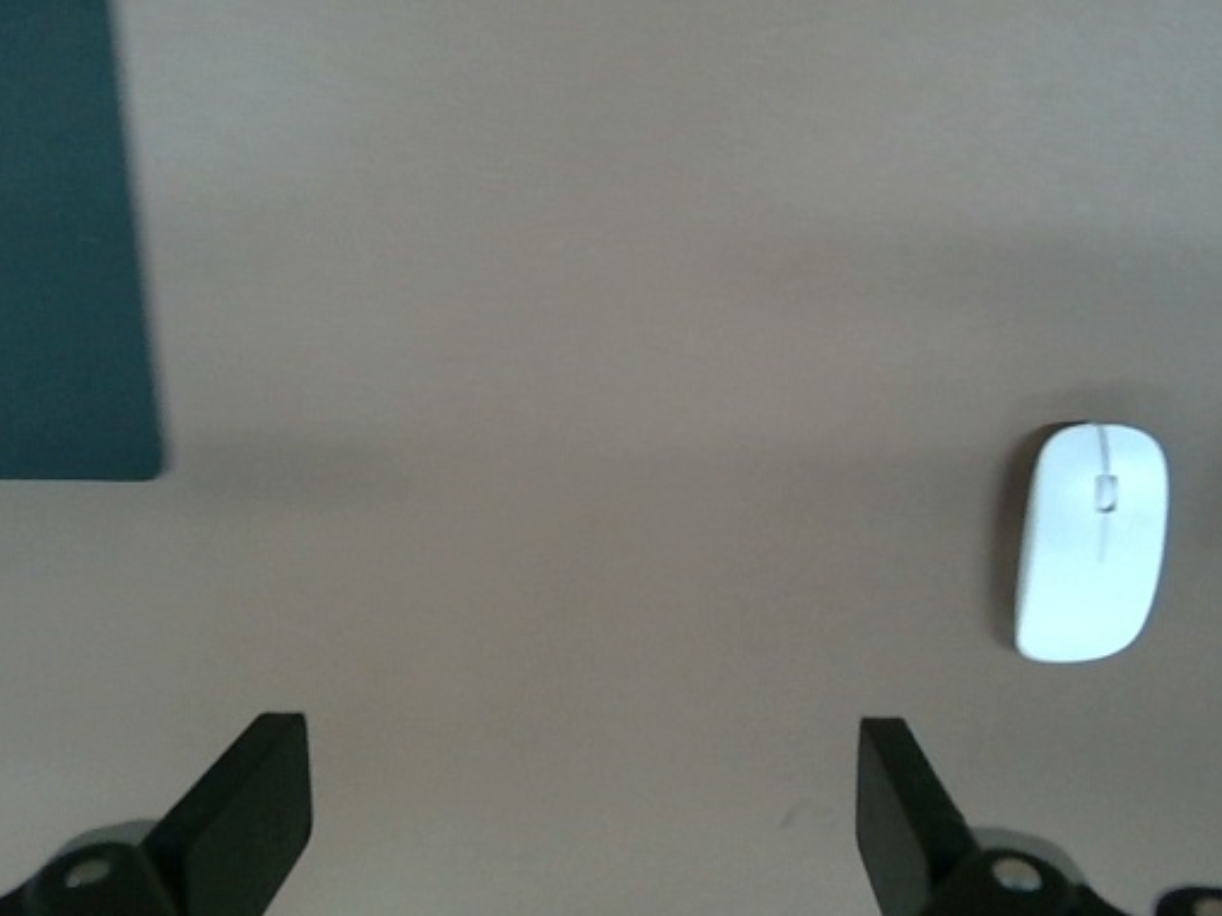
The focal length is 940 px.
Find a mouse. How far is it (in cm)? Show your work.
Pixel: (1093, 541)
Opposite edges: (1024, 536), (1162, 553)
Span in the image = √((1162 - 1024)² + (553 - 536)²) = 139 px
Physical span ≈ 6.0 cm
Distance = focal length · physical span / span in the image = 940 · 6.0 / 139 = 40.6 cm
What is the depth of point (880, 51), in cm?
36.0
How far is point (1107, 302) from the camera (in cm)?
38.9
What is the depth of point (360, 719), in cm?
43.1
